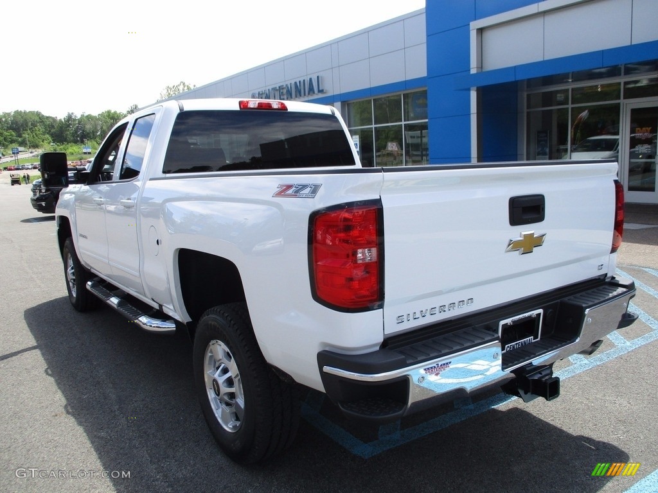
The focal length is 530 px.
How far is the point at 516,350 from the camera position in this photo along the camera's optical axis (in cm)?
287

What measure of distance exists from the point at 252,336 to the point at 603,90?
1366cm

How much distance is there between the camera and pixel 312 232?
2.32 metres

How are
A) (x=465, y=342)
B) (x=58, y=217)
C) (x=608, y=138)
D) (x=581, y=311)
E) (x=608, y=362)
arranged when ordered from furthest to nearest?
(x=608, y=138) > (x=58, y=217) > (x=608, y=362) > (x=581, y=311) > (x=465, y=342)

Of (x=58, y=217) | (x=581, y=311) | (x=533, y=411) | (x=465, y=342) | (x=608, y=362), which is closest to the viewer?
(x=465, y=342)

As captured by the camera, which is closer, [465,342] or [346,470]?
[465,342]

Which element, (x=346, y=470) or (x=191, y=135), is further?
(x=191, y=135)

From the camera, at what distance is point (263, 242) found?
2588mm

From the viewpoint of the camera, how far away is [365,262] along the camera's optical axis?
2.29m

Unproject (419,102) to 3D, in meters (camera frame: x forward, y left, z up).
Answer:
(17.55, -3.01, 4.77)

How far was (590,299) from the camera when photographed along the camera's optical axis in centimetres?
309

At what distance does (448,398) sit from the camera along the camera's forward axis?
7.89ft

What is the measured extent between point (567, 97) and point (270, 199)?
14059mm

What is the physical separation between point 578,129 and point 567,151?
25.5 inches

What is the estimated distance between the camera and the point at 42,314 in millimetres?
6422

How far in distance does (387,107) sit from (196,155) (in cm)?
1586

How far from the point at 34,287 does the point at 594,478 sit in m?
7.69

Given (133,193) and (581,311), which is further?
(133,193)

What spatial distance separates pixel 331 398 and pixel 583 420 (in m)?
2.00

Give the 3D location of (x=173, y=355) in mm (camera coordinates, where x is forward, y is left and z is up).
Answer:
(4914, 1437, -1009)

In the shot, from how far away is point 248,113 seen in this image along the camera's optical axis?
4.40 meters

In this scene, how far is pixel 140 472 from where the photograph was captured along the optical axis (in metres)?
3.07

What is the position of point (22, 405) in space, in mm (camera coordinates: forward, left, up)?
(4004, 2315, -1200)
